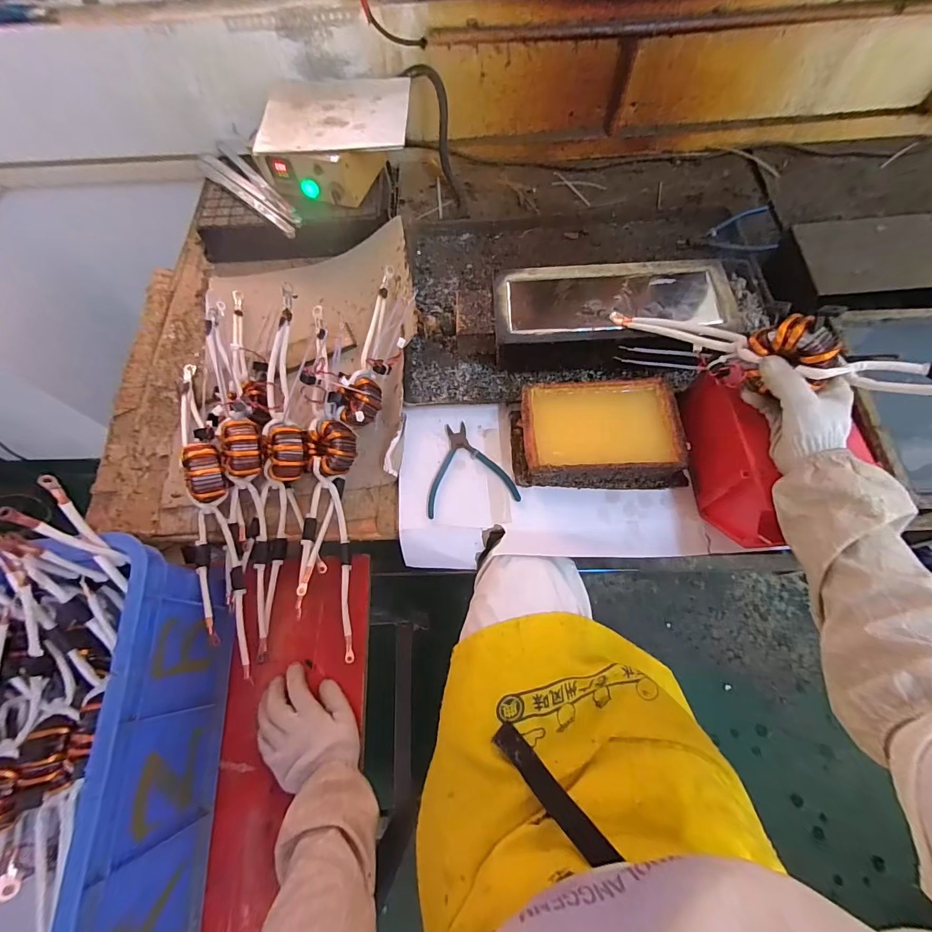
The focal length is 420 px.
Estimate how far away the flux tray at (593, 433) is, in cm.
57.2
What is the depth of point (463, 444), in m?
0.59
